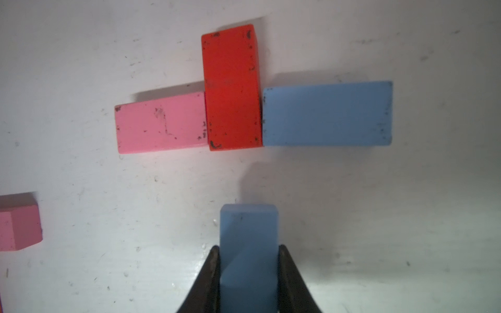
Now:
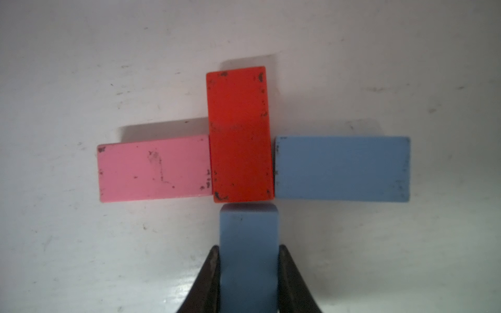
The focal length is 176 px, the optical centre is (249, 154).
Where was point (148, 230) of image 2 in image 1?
[158, 182]
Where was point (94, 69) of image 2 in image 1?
[111, 44]
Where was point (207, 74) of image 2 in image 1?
[202, 36]
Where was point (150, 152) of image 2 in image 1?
[156, 109]
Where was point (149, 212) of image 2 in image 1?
[159, 167]
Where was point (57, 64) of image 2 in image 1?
[83, 43]
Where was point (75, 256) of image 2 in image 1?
[102, 204]
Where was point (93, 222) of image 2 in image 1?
[115, 176]
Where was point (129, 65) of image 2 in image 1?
[139, 38]
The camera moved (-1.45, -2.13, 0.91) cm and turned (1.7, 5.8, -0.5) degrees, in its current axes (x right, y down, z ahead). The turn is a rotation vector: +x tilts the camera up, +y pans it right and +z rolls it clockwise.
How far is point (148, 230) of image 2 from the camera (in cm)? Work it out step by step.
In image 1: (158, 182)
Lens distortion: small
Corrected for the turn = (158, 182) rotated by (-1.7, -5.8, 0.5) degrees = (133, 188)
Shift in y = 188 - 230 = -42 px
Pixels from centre = 188 - 154 = 34 px
Depth = (focal length * move down - pixels from centre * move ahead) / shift = (176 * (-2.13) - 34 * 0.91) / (-42) = (-374.88 - 30.94) / (-42) = -405.82 / (-42) = 9.7 cm
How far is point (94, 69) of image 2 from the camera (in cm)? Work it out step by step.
In image 1: (111, 44)
Lens distortion: small, but non-square pixels can throw off triangulation
Depth: about 10.5 cm
